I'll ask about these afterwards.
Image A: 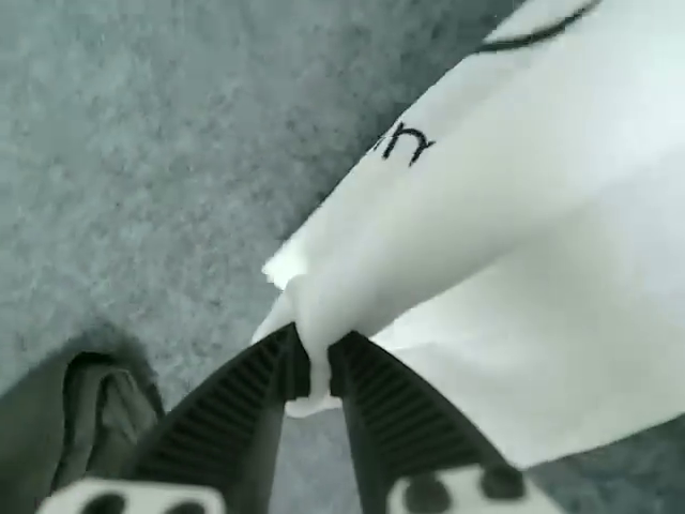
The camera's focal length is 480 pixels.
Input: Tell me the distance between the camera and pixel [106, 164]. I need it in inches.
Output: 9.2 in.
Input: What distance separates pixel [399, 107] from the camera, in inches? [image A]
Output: 7.9 in.
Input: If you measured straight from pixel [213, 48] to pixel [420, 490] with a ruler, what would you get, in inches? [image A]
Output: 8.2 in.
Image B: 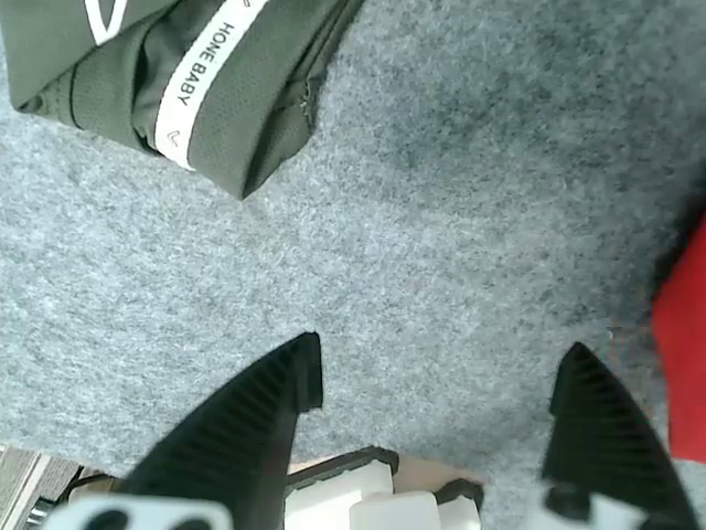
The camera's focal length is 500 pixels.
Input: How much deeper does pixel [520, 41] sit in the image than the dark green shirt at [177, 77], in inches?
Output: 0.8 in.
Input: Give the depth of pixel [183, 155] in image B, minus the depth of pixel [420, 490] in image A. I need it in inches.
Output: 2.8 in.
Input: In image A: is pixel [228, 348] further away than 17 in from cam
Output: No.
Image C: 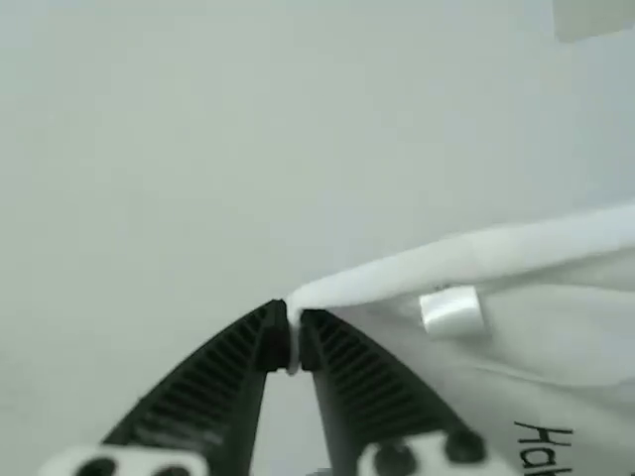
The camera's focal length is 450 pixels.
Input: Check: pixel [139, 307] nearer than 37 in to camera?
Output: Yes.
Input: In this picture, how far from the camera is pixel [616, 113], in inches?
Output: 12.3 in.
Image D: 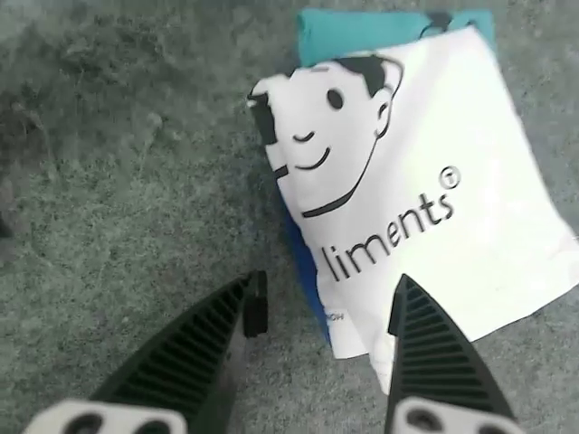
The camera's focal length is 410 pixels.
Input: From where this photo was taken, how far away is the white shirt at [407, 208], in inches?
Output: 8.2 in.
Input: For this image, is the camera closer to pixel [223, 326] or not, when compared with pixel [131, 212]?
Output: Yes.
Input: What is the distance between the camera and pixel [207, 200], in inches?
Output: 9.4 in.
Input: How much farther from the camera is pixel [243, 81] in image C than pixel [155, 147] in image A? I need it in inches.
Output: 4.2 in.
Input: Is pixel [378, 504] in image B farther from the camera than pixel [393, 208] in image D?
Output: Yes.
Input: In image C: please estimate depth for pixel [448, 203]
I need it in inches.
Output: 13.5 in.
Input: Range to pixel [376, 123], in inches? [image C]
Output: 12.8 in.
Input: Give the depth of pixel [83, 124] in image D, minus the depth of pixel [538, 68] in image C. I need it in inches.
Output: -3.2 in.
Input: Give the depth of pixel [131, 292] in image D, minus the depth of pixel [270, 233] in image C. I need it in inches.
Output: -5.3 in.
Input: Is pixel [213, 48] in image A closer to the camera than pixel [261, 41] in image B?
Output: No.
